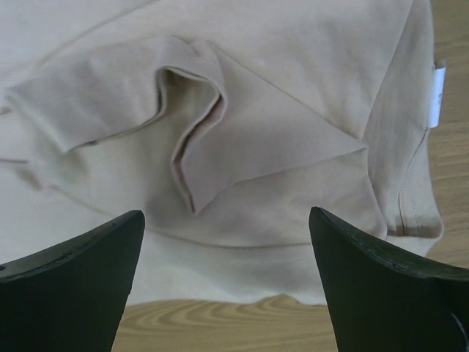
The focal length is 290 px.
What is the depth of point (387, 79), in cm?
17.1
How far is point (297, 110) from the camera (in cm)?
17.2
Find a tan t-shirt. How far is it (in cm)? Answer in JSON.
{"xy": [220, 117], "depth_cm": 16.5}
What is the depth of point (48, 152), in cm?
16.4
